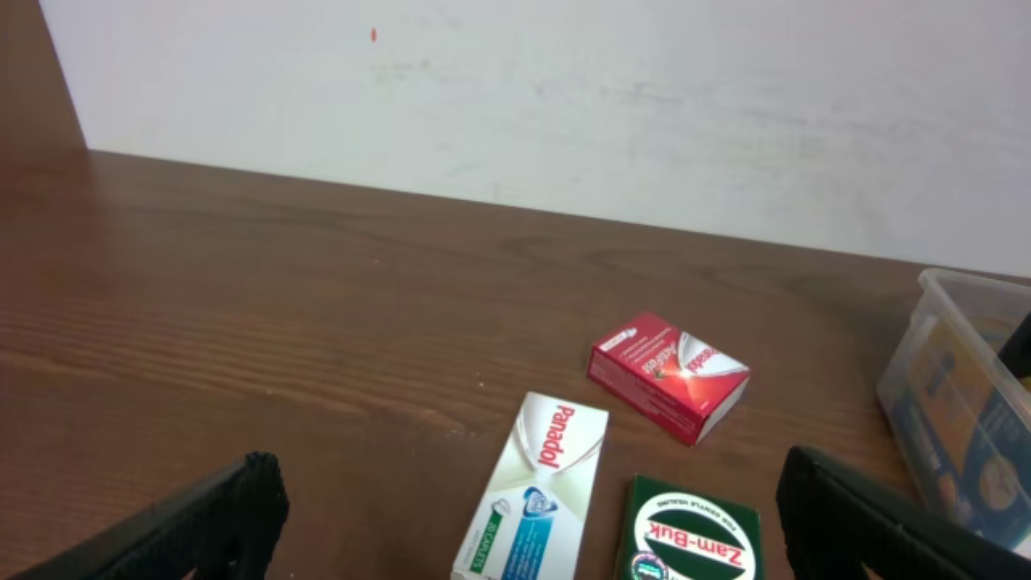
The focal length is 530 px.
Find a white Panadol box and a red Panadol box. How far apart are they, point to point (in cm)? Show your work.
White Panadol box: at (521, 546), depth ≈ 23.1 cm
Red Panadol box: at (661, 369), depth ≈ 34.3 cm
Offset in the image plane ≈ 11.1 cm
Depth offset = 34.3 − 23.1 = 11.2 cm
Distance = √(offset in the image plane² + depth offset²) = √(11.1² + 11.2²) = 15.8 cm
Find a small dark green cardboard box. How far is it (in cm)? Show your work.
Pixel: (688, 530)
Opposite edges: (624, 527), (759, 527)
Apparent size = 759 − 624 = 135 px
Actual size ≈ 6.8 cm
Distance = focal length × actual size / apparent size = 530 × 6.8 / 135 = 26.7 cm
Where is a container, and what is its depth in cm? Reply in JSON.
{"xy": [954, 397], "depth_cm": 30.1}
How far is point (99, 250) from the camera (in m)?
0.447
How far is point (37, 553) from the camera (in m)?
0.232
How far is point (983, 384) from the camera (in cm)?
27.8
